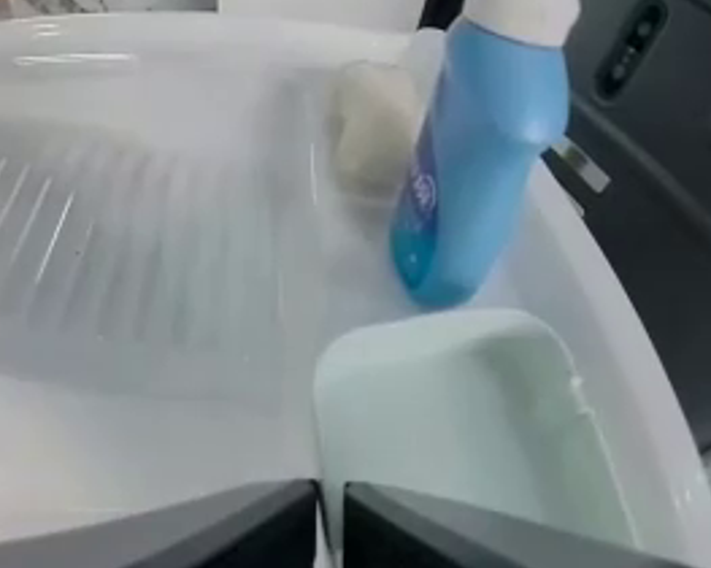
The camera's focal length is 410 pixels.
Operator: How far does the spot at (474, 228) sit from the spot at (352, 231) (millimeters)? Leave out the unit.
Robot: 66
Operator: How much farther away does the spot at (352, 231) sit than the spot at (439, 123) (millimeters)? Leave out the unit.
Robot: 61
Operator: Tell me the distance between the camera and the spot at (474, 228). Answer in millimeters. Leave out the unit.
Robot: 128
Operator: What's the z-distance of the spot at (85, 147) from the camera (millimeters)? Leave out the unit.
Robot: 203
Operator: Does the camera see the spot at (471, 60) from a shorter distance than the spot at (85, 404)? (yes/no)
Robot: yes
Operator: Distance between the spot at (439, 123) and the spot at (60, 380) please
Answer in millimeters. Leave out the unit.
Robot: 171
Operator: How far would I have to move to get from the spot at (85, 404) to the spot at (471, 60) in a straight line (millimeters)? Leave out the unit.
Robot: 177
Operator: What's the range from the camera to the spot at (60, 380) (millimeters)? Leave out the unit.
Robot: 140
